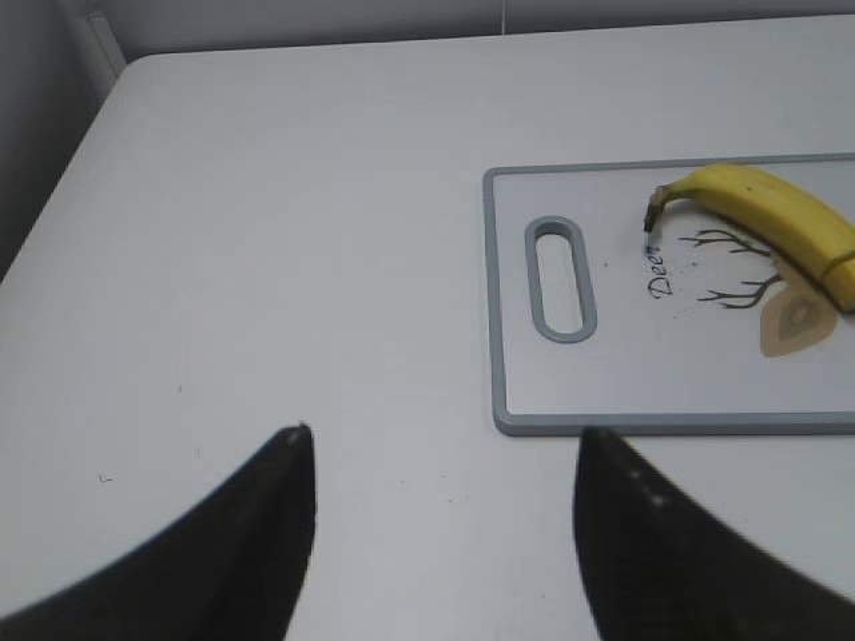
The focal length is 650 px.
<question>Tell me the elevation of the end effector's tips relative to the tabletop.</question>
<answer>22.3 cm.</answer>
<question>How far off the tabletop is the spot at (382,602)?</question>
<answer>0.0 cm.</answer>
